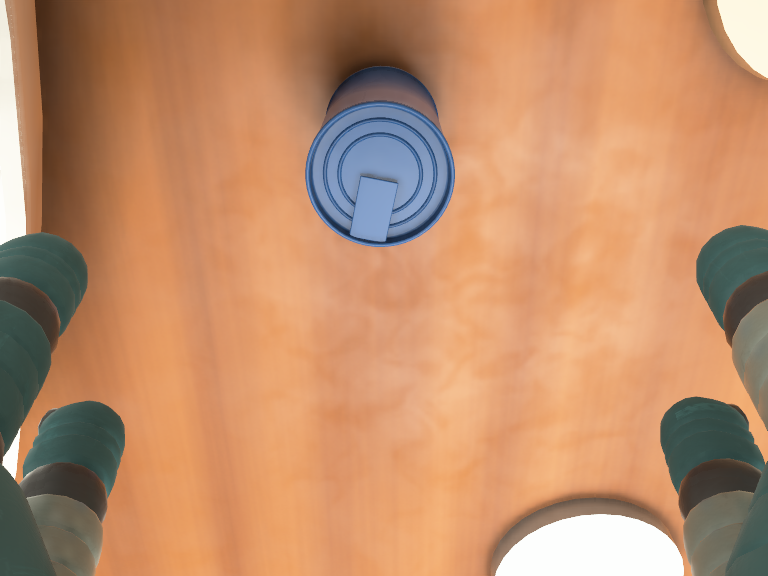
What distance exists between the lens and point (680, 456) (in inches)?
4.80

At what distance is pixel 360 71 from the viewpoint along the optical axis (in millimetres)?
296

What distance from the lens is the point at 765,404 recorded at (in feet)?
0.268

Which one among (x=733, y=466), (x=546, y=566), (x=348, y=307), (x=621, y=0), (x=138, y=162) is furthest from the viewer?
(x=546, y=566)

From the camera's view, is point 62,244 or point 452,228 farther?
point 452,228

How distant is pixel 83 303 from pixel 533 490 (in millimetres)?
290

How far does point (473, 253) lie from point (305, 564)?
9.88 inches

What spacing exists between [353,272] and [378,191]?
11.2 cm

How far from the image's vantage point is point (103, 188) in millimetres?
324

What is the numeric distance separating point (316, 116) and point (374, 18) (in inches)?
2.01

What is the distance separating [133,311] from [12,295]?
0.272 metres

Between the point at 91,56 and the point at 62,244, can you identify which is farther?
the point at 91,56

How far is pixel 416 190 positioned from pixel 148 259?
17.2 cm

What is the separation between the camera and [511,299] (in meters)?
0.351

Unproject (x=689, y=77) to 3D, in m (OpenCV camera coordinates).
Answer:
(0.140, -0.097, 0.299)

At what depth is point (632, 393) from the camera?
14.89 inches

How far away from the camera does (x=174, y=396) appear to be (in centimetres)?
38.1

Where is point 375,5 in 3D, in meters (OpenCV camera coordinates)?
(-0.004, -0.124, 0.286)

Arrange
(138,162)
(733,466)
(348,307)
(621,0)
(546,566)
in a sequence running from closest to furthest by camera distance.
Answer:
(733,466)
(621,0)
(138,162)
(348,307)
(546,566)

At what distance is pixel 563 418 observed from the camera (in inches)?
15.22

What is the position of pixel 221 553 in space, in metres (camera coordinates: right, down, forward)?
(-0.109, 0.179, 0.438)

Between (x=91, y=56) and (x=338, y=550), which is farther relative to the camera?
(x=338, y=550)

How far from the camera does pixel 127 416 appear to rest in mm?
388
